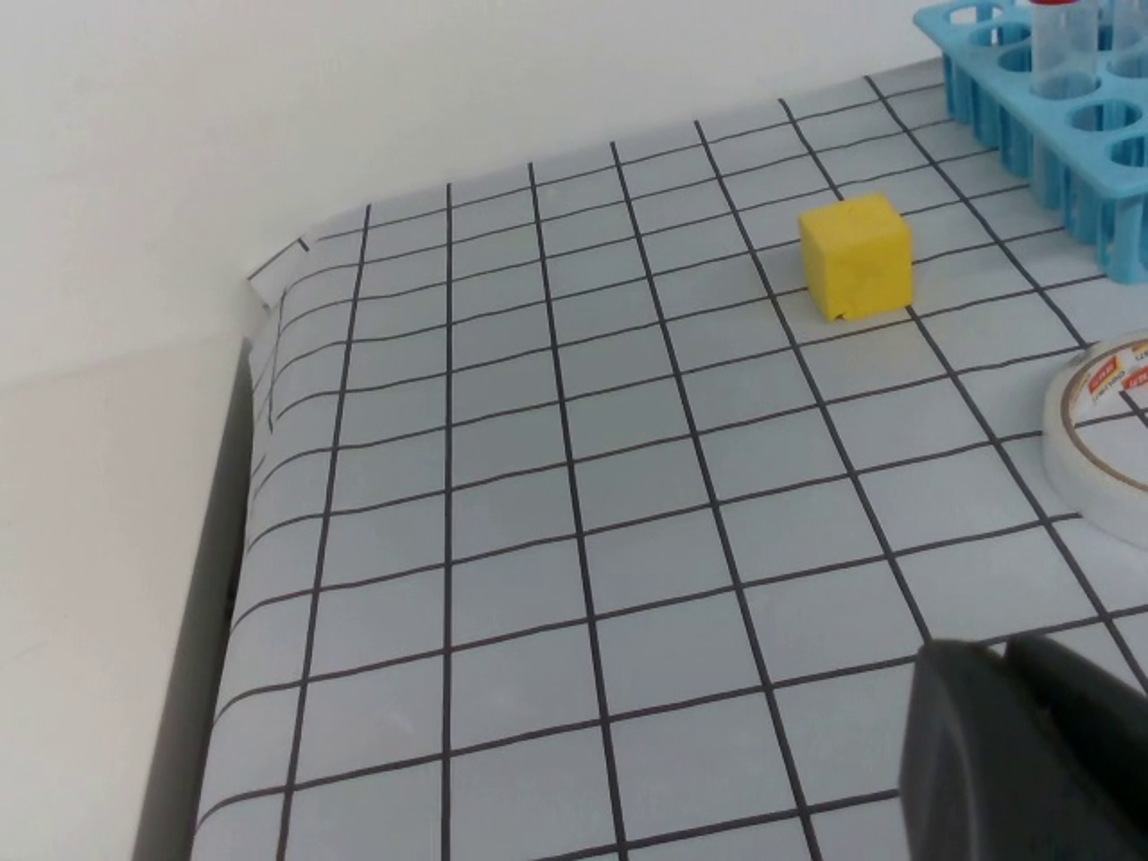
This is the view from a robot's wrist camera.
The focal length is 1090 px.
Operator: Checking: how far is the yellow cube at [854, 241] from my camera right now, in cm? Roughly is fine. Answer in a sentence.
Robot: The yellow cube at [854, 241] appears at a camera distance of 45 cm.
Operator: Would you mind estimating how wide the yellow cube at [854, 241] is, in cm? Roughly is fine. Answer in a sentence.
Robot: Side to side, the width of the yellow cube at [854, 241] is about 4 cm.
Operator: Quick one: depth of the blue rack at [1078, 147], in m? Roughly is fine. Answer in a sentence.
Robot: The z-distance from the camera to the blue rack at [1078, 147] is 0.43 m.
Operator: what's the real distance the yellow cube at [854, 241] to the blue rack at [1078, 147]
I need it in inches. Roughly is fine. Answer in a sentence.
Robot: A string stretched from the yellow cube at [854, 241] to the blue rack at [1078, 147] would measure 4 in.
